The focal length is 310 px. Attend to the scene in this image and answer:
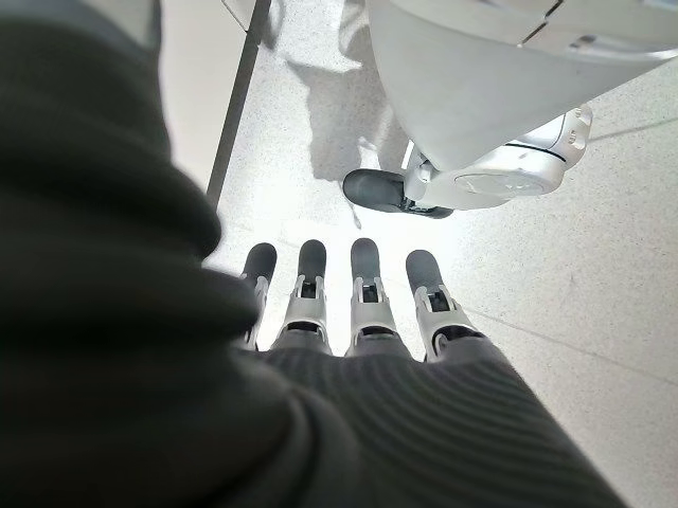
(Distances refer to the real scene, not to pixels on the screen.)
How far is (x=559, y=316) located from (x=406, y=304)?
21.9 cm

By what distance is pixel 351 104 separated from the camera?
1.584ft

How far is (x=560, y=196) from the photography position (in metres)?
0.44

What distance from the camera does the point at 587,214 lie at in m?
0.43

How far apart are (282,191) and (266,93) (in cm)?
15.4

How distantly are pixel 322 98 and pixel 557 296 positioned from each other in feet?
1.51

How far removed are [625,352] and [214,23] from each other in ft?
2.31

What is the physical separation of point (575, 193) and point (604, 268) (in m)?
0.11

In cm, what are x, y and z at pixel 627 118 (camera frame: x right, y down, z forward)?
(41.9, -18.3, 40.3)

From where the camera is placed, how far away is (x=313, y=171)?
0.51 metres

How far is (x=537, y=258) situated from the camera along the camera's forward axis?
1.508ft

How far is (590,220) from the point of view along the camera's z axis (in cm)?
43.4

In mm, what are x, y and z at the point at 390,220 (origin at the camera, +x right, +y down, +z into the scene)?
(128, -58, 504)

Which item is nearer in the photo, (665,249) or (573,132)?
(573,132)

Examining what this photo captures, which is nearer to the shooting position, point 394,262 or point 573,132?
point 573,132

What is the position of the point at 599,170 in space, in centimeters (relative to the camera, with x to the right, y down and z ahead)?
(39.3, -11.6, 42.2)

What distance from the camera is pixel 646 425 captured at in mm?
447

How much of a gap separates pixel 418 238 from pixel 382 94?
0.737ft

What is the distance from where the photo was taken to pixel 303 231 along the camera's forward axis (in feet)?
1.76

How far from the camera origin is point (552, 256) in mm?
454

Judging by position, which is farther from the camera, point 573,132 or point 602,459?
point 602,459
